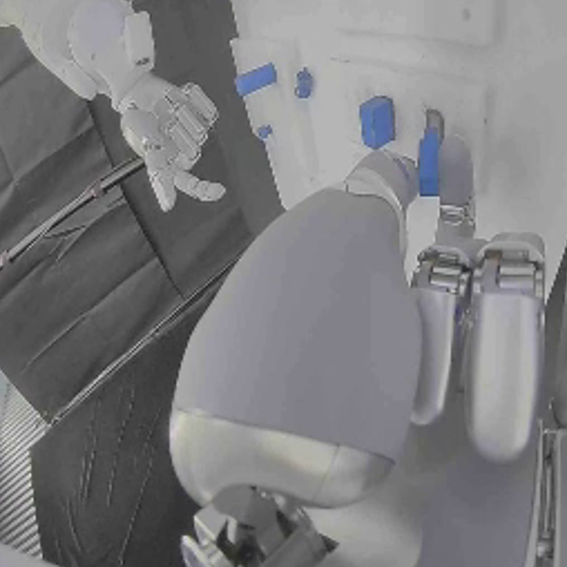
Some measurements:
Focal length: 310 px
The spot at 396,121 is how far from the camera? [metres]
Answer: Roughly 0.153 metres.
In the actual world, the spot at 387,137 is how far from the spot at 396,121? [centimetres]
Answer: Just about 0.9 centimetres.
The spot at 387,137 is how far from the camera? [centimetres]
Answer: I'd say 15.7 centimetres.
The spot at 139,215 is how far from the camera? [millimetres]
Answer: About 1159 millimetres.
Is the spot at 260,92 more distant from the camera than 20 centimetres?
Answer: Yes.
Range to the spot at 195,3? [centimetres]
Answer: The spot at 195,3 sits about 46.9 centimetres away.
